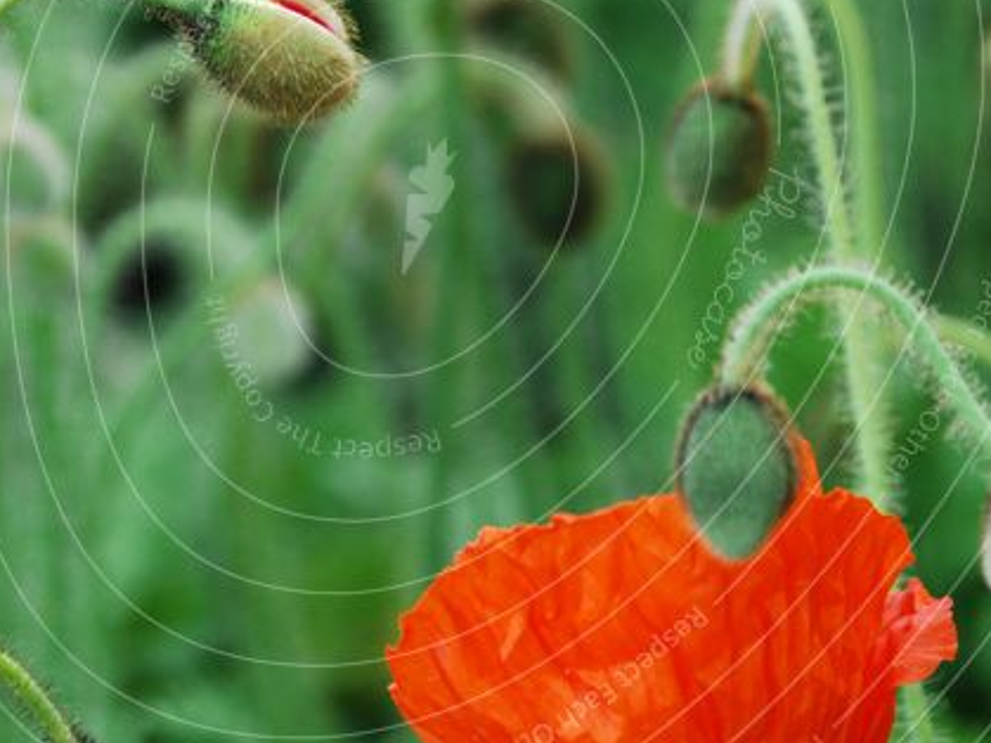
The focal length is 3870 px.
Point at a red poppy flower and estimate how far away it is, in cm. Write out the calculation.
Position in the image: (668, 677)
Opposite edges: (403, 711), (951, 644)
Size in pixels = √((951 − 403)² + (711 − 644)²) = 552 px
True size ≈ 6.3 cm
Distance = focal length × true size / size in pixels = 3870 × 6.3 / 552 = 44.2 cm
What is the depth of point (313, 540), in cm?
62.9
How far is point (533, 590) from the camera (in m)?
0.447
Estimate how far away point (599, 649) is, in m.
0.434
